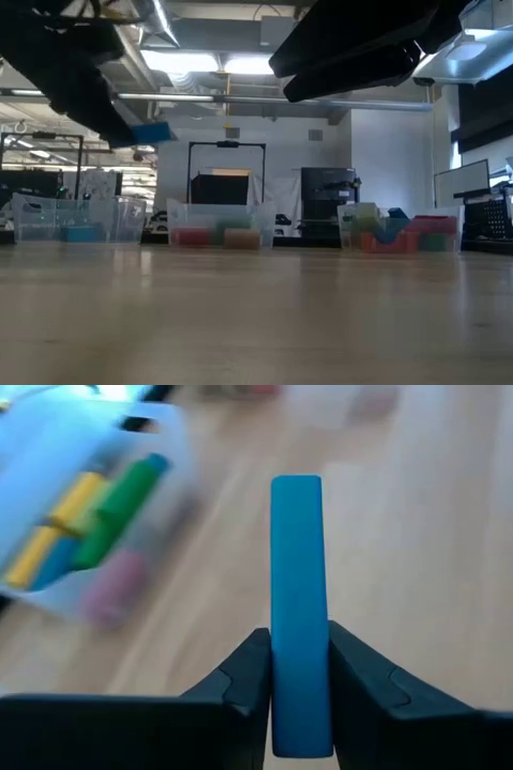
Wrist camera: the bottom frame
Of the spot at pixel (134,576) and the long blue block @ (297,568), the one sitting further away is the spot at pixel (134,576).
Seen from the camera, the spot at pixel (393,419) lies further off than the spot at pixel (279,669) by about 0.27 m.
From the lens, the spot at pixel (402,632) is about 0.24 m away.
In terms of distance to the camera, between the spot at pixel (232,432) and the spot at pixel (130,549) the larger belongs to the spot at pixel (232,432).
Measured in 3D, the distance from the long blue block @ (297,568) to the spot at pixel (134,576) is 0.23 m.
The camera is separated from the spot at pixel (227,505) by 0.34 m.
